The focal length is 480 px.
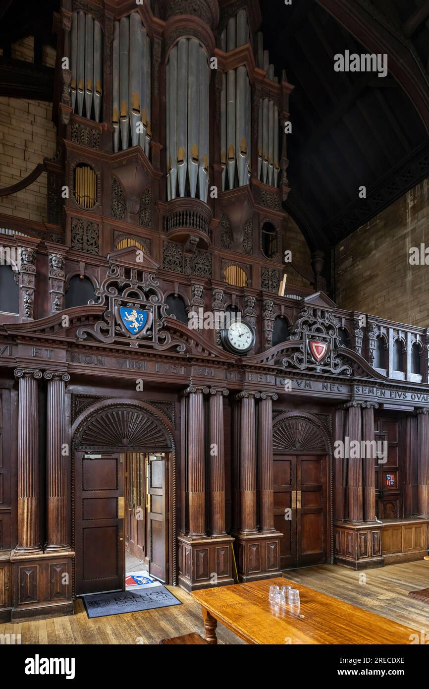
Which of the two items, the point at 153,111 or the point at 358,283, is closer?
the point at 153,111

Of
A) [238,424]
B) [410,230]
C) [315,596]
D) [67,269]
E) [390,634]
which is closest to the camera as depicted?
[390,634]

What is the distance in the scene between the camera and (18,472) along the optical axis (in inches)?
240

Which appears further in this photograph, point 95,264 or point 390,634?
point 95,264

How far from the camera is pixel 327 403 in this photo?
927cm

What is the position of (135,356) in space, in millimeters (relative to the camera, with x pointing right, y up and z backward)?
(-1150, -171, -6965)

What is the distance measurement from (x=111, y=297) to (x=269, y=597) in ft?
14.5

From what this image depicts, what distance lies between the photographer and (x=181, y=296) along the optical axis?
7.70 m

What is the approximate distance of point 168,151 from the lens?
843 centimetres

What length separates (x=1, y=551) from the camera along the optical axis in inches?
240

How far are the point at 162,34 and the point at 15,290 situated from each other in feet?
19.9

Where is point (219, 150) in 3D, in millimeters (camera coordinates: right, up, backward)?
(101, 3770, -9242)

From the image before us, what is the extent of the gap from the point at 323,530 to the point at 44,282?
681 centimetres

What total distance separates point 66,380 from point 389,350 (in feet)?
21.9

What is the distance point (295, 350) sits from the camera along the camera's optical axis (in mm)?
8695

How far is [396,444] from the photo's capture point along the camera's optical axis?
10359 mm

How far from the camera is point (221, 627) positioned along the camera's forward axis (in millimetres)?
5730

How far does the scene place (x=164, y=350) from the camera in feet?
23.7

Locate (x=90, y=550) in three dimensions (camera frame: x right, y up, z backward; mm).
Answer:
(-1800, -3005, -6926)

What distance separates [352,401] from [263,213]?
412cm

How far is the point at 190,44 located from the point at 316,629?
9288mm

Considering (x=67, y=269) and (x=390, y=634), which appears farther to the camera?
(x=67, y=269)

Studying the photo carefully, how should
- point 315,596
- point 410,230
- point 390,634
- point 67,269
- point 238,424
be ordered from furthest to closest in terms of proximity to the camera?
point 410,230, point 238,424, point 67,269, point 315,596, point 390,634
